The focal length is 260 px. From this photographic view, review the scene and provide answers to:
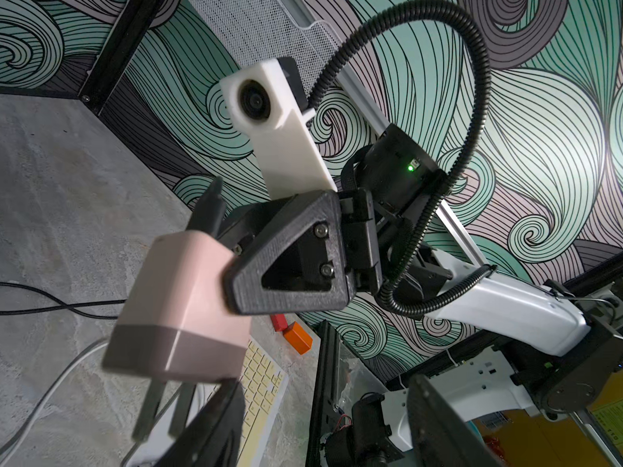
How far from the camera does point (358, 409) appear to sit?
442 mm

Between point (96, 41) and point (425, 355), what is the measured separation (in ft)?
3.352

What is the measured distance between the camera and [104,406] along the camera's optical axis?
29.0cm

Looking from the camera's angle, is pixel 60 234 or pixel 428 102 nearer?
pixel 60 234

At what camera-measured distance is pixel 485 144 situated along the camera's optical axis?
0.522 m

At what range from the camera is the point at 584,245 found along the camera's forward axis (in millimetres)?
562

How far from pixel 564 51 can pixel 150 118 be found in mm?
825

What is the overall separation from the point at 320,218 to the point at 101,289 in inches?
14.31

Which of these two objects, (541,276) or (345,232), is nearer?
(345,232)

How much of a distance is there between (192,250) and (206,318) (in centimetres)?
2.2

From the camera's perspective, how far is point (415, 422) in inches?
3.39

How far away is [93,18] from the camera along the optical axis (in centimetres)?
48.2

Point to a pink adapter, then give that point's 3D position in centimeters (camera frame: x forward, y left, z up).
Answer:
(180, 299), at (8.3, 4.0, -1.9)

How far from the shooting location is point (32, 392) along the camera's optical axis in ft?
0.853

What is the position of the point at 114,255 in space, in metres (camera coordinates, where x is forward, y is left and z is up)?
(0.400, 0.290, -0.031)

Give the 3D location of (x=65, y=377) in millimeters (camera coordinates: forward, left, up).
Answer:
(283, 257, -141)

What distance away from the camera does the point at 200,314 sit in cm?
8.7

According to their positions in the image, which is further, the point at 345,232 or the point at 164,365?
the point at 345,232
